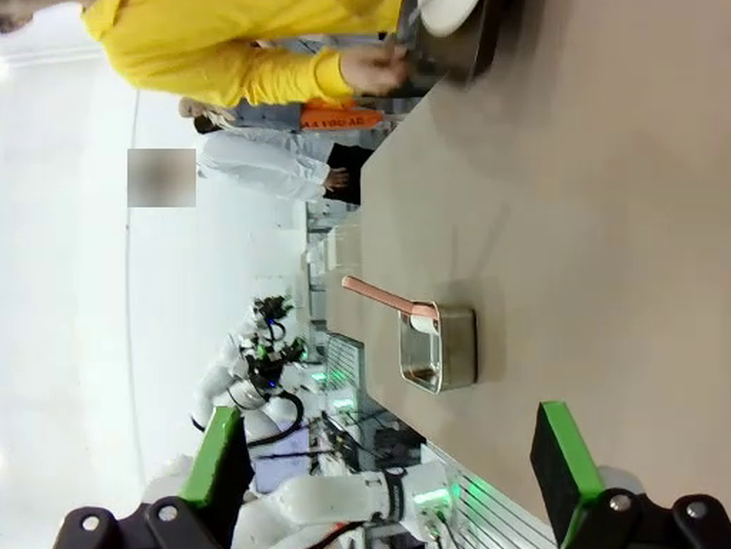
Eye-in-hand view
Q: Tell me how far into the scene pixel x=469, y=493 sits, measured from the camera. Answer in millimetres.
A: Close to 1027 millimetres.
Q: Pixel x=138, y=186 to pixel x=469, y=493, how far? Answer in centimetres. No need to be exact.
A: Looks like 395 centimetres.
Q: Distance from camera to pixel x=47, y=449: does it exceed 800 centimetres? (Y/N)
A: N
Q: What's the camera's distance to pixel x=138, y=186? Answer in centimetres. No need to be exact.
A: I'd estimate 410 centimetres.
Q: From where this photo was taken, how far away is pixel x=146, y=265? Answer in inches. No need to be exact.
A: Depth: 162 inches.
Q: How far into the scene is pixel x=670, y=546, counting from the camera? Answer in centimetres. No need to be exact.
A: About 8 centimetres from the camera.
